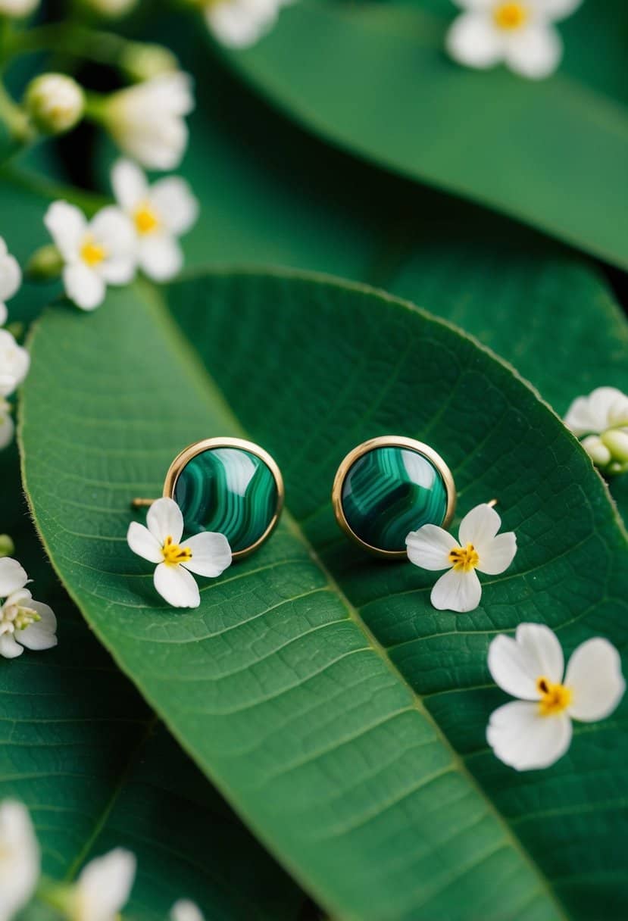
### To pick up the white flower seen at 547,694, how wide is it across? Round it.
1 centimetre.

### The flower cluster seen at 122,234 and the white flower seen at 547,694: which of them is farther from the lens?
[a] the flower cluster [b] the white flower
[a]

### Looking at the picture, what's the actual width of the malachite stud earring seen at 226,491? Round it.
1 centimetre.

### In this image, is the flower cluster seen at 122,234 narrower than 2.9 centimetres?
[a] Yes [b] No
[a]

